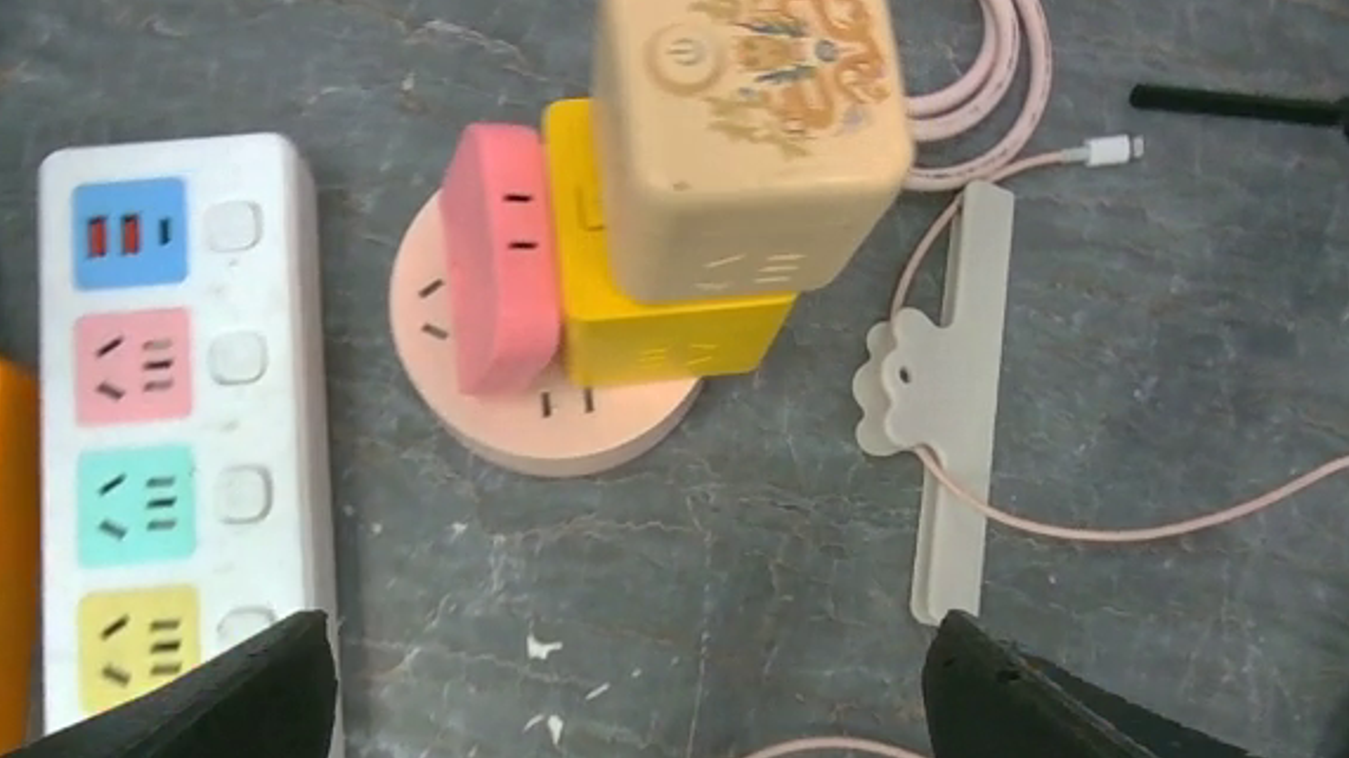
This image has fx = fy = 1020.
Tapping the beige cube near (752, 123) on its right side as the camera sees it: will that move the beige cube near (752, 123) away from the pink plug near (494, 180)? No
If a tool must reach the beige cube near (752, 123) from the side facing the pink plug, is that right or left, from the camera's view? Left
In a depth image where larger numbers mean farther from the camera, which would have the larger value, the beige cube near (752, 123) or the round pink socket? The round pink socket
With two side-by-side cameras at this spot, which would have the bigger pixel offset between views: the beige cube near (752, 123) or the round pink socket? The beige cube
